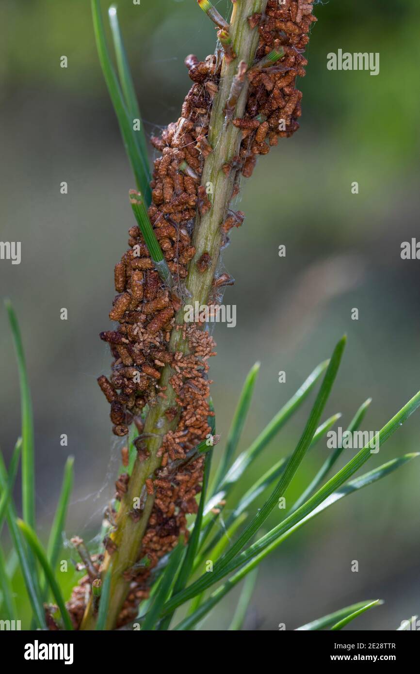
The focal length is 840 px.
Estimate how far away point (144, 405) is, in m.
0.105
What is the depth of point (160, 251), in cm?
9.9
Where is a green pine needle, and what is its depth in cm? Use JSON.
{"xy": [25, 421], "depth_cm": 11.5}
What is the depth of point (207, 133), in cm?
9.8
